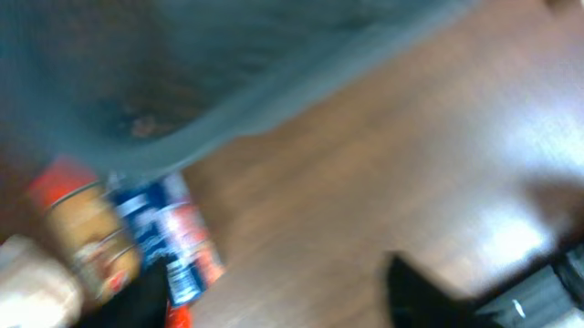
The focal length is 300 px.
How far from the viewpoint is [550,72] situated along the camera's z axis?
0.38m

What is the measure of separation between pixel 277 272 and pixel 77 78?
388 mm

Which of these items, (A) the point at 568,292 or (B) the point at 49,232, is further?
(B) the point at 49,232

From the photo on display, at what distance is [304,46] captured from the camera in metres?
0.38

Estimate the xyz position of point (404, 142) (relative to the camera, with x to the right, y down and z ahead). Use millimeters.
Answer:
(146, -29, 389)

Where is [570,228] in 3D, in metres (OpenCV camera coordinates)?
(0.358, 0.082, 0.379)

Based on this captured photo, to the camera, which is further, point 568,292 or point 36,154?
point 36,154

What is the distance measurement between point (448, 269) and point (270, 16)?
406 millimetres

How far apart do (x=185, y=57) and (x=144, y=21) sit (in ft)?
0.26

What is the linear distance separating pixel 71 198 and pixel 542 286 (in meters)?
0.63

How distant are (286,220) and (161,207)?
161 millimetres

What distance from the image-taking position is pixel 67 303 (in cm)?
41.2

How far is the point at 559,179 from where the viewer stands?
379mm

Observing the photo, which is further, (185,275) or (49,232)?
(49,232)

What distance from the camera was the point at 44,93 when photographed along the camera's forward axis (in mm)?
413

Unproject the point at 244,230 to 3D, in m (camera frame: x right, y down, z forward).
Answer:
(-0.067, 0.090, 0.401)

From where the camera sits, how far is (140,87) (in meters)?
0.40

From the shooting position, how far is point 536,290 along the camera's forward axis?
366 millimetres

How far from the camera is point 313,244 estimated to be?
39.7cm

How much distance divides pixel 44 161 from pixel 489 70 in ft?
2.03

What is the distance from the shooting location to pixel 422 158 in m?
0.39
